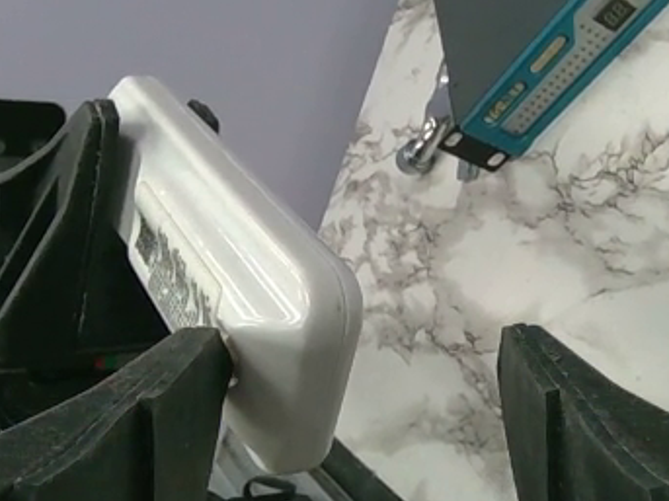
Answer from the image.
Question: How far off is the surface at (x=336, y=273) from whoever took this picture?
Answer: 5.7 in

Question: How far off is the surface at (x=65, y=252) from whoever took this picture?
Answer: 8.6 in

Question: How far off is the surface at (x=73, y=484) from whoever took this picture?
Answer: 3.2 in

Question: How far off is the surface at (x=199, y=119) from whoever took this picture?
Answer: 8.2 in

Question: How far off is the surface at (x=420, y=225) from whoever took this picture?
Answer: 20.5 in

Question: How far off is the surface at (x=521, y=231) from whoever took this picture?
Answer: 16.2 in

